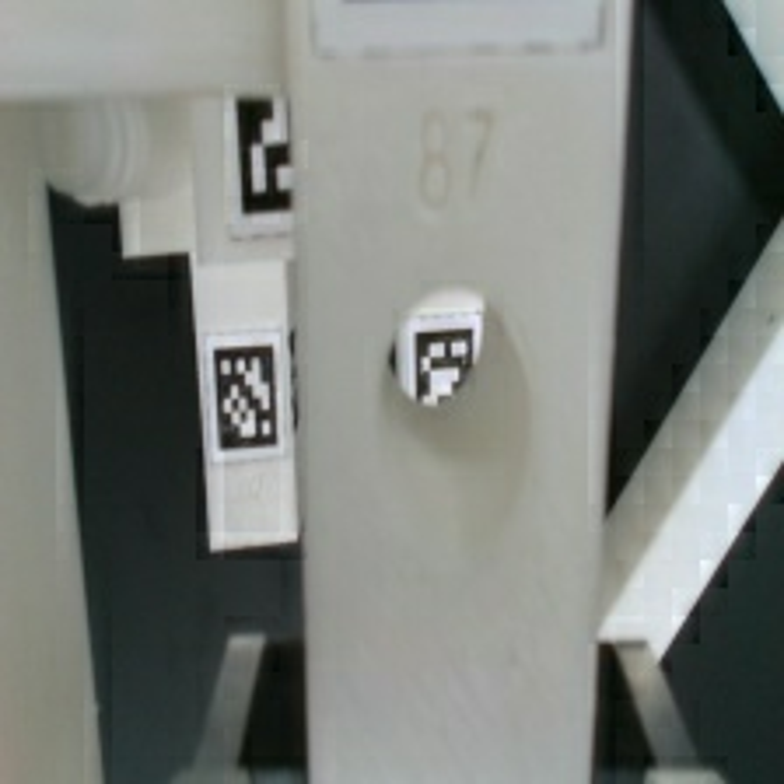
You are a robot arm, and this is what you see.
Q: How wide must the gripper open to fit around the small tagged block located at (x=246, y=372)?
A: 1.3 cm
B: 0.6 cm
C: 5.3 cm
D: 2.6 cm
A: D
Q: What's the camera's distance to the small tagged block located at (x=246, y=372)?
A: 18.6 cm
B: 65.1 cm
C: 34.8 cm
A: A
